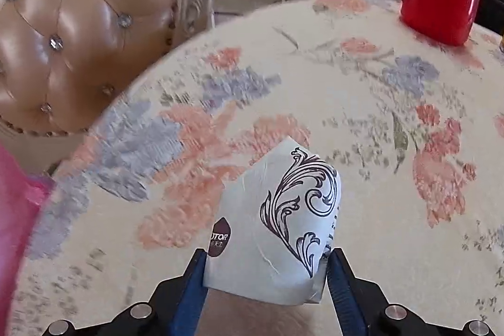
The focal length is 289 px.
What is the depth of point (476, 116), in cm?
26.0
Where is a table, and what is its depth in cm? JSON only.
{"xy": [430, 139], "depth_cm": 22.6}
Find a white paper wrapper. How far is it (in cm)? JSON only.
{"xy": [281, 233], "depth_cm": 9.2}
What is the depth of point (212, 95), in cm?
24.3
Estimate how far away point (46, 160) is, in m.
0.46
